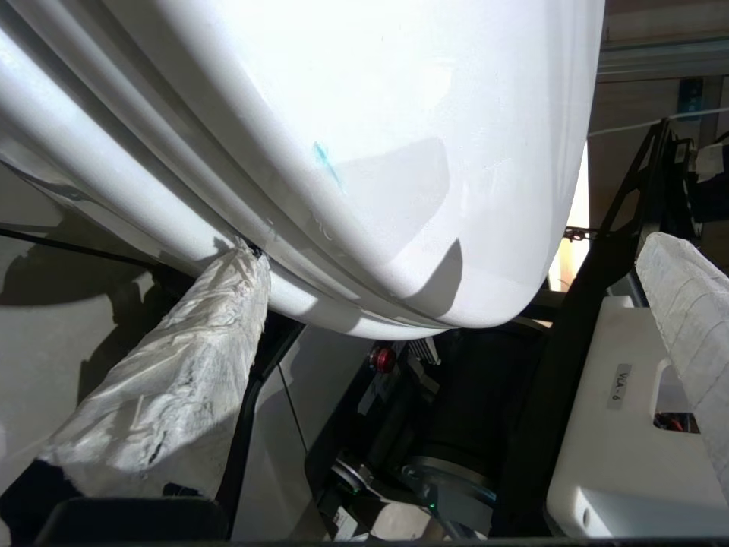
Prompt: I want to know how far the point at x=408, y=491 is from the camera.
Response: ~64.6 centimeters

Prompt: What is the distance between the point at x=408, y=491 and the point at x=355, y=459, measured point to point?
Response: ~9.9 centimeters

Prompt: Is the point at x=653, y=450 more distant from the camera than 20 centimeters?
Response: Yes

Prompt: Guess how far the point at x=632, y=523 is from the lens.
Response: ~32.6 centimeters

